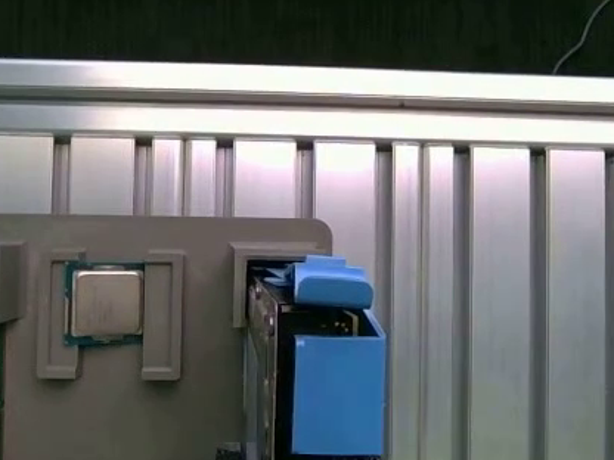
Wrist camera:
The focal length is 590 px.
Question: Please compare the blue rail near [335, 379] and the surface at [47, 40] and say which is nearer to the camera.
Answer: blue rail near [335, 379]

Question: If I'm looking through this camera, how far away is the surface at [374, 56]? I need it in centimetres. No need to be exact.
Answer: 112

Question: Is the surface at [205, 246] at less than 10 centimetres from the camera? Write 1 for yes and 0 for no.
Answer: 0

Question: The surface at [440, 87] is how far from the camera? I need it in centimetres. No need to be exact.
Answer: 30

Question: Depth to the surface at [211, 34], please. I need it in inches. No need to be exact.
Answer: 42

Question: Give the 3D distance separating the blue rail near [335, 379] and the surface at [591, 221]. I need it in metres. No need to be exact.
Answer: 0.23

